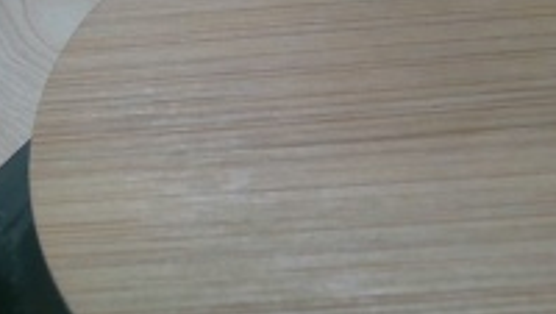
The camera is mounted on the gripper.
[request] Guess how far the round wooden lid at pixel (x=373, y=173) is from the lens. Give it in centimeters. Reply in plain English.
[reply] Measured from the camera, the round wooden lid at pixel (x=373, y=173) is 4.9 centimeters away.
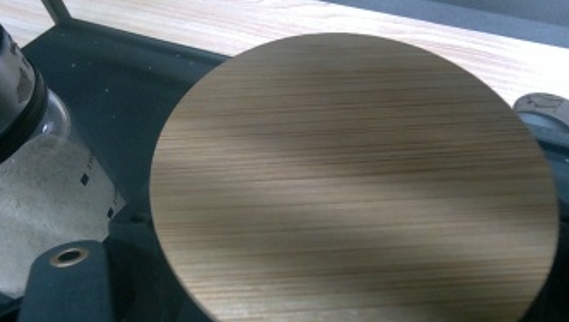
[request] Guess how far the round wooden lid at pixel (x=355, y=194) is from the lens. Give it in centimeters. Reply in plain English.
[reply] Measured from the camera, the round wooden lid at pixel (x=355, y=194) is 7.0 centimeters away.
